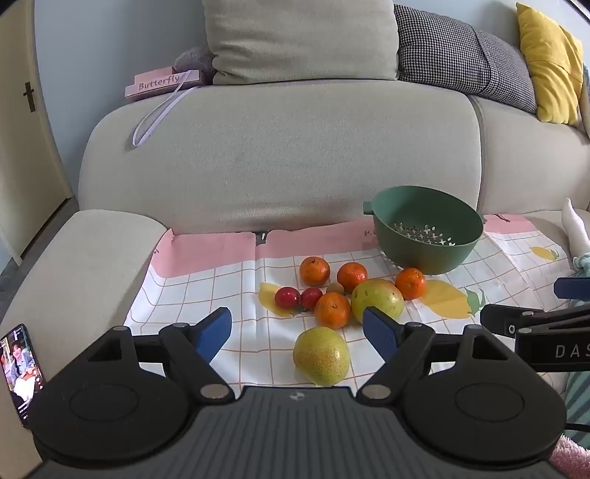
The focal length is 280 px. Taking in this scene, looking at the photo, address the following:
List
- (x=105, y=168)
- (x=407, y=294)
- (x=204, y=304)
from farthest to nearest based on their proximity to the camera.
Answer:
(x=105, y=168) > (x=204, y=304) > (x=407, y=294)

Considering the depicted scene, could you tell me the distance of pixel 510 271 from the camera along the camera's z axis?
387 millimetres

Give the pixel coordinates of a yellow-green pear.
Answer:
(322,355)

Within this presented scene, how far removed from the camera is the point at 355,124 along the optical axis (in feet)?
1.67

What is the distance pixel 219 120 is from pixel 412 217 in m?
0.43

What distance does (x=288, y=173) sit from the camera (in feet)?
1.73

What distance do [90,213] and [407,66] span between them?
2.678 feet

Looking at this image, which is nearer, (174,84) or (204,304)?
(204,304)

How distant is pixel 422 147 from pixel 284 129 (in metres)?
0.30

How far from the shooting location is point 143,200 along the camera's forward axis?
52.5 cm

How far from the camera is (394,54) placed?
0.50 metres

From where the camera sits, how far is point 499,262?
1.342 feet

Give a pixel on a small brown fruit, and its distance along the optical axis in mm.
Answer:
(335, 287), 381 mm

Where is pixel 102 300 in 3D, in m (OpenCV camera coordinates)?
(-0.305, 0.088, 0.346)

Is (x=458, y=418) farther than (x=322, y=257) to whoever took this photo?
No

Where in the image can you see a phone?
(20,372)

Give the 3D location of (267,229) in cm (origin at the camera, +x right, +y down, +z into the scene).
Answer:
(-6.1, -3.1, 56.6)

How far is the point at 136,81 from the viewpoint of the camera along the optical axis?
19.70 inches

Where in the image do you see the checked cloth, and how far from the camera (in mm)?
(207,290), 419 mm

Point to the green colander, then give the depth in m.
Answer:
[427, 228], 0.508 m

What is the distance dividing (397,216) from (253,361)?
0.37 m

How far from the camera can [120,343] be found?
74 millimetres
